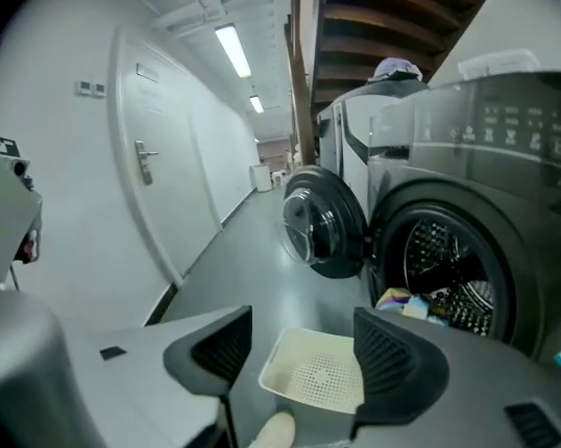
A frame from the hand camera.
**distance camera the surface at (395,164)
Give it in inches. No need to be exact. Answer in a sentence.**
Its depth is about 11 inches.

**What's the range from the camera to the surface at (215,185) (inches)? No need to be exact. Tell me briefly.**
Approximately 85 inches.

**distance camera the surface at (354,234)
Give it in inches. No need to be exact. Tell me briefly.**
Maybe 18 inches.

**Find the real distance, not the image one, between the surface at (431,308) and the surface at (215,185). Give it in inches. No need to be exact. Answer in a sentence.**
The distance is about 95 inches.

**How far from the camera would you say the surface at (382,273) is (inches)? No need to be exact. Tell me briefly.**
16 inches, roughly.

